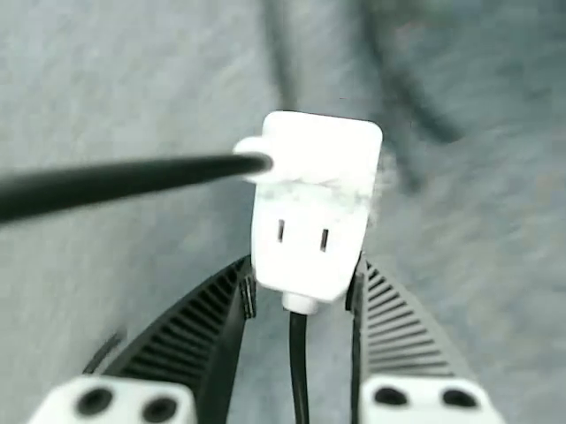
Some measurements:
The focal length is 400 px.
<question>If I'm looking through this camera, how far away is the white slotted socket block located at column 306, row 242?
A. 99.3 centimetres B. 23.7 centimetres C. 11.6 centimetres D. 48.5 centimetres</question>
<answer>C</answer>
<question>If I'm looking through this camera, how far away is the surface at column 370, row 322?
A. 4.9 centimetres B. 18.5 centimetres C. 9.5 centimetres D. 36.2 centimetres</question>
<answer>C</answer>
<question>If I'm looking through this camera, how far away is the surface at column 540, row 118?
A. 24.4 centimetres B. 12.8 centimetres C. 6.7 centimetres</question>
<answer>B</answer>
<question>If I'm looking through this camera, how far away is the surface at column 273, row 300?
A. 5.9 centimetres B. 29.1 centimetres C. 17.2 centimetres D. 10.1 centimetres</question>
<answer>C</answer>
